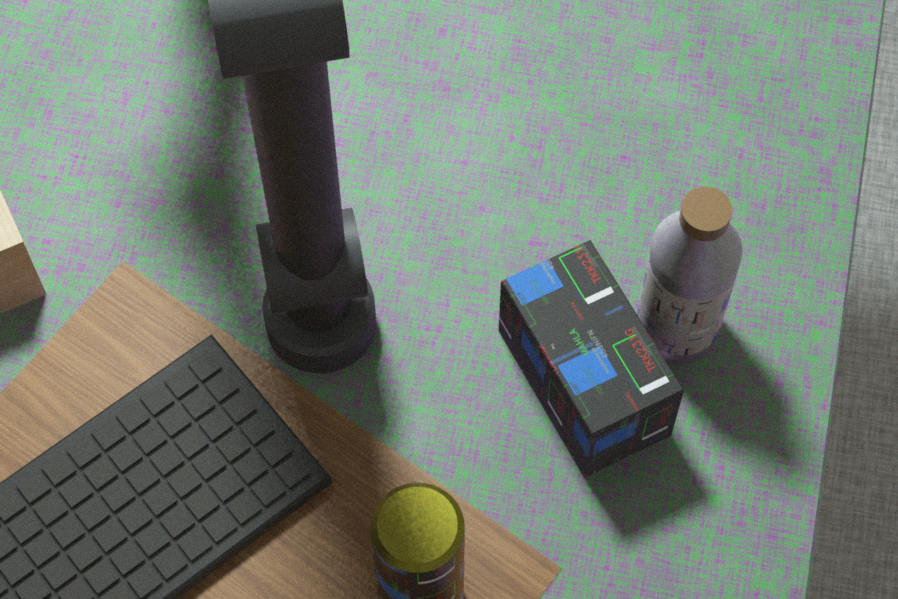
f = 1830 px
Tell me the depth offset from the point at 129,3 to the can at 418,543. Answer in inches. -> Roughly -12.8 inches.
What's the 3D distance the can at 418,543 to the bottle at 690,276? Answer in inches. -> Roughly 9.4 inches.
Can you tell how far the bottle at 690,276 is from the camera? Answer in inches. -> Roughly 43.5 inches.
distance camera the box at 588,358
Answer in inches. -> Roughly 44.5 inches.
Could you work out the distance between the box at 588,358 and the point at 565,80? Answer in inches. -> Roughly 10.4 inches.
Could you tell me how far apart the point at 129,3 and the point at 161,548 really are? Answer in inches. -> Roughly 16.8 inches.
